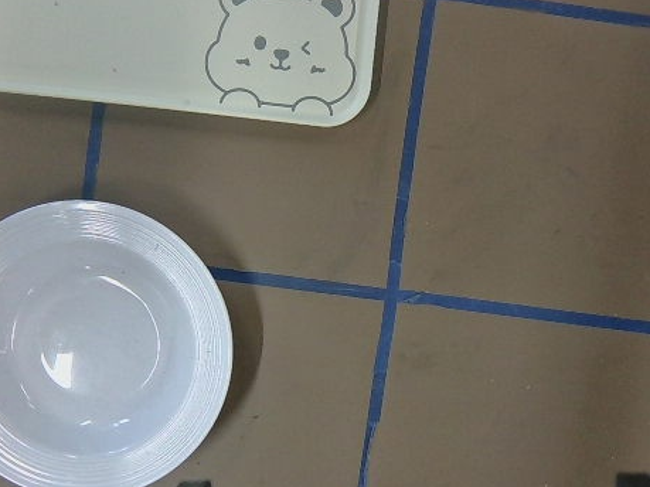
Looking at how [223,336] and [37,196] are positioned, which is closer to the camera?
[223,336]

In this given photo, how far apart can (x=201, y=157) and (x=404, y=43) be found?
18.0 cm

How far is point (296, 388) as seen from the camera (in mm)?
518

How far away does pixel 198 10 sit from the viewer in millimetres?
514

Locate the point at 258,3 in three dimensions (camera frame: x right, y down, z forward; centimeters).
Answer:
(-5.1, -18.4, 51.2)

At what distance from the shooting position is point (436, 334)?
512mm

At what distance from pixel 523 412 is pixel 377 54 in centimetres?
30.2

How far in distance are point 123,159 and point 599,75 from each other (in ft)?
1.230

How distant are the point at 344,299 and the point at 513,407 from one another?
158 millimetres

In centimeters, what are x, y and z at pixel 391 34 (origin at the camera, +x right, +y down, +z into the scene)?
(5.1, -16.1, 50.9)

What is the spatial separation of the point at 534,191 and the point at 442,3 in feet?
0.532

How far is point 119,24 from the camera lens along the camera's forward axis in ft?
1.697

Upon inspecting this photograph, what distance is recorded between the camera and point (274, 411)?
0.519 meters

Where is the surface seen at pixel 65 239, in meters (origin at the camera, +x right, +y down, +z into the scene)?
(-0.191, -0.002, 0.497)

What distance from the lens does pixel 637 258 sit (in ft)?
1.653

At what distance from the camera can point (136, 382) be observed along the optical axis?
51.7 cm

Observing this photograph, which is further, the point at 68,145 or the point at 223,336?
the point at 68,145

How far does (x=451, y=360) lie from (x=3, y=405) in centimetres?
34.2

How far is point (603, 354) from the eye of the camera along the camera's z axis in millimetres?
506

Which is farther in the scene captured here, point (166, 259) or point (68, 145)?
point (68, 145)

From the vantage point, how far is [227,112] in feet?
1.687
